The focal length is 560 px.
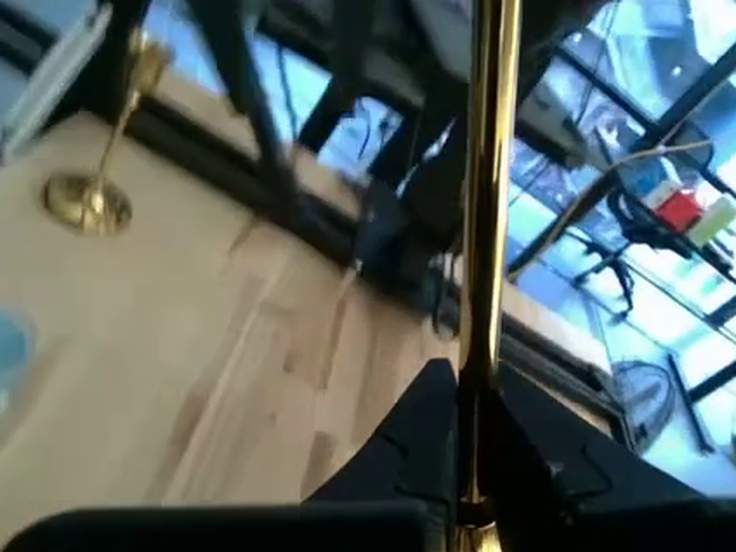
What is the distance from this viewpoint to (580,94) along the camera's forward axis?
11.583 ft

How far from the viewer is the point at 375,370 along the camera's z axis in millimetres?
559

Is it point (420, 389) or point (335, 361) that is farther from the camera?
point (335, 361)

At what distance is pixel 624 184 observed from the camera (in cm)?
222.2

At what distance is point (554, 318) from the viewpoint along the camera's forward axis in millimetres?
846

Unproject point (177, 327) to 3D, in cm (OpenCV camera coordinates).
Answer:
(-15.1, 4.1, 46.8)

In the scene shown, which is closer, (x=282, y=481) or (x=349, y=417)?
(x=282, y=481)

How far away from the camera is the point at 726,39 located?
10.500 ft

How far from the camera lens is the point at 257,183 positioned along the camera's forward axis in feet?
2.09

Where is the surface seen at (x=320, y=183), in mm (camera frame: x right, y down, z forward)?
(-59, -118, 730)

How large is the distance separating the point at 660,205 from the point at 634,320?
1520mm

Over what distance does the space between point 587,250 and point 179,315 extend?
11.559ft

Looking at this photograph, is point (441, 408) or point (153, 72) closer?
point (441, 408)

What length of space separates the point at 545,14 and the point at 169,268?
0.36m

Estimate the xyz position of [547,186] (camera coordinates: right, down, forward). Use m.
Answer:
(1.171, -0.581, 3.575)

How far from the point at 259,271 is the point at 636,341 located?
3228mm

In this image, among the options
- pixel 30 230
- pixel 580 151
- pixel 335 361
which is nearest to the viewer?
pixel 30 230

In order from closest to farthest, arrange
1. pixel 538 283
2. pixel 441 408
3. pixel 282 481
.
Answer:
1. pixel 441 408
2. pixel 282 481
3. pixel 538 283

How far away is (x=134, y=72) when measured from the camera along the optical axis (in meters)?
0.42

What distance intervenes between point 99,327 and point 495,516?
0.41 m

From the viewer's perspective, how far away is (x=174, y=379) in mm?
434

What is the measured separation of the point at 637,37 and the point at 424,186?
11.284 feet

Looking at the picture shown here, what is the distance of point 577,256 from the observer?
11.724ft
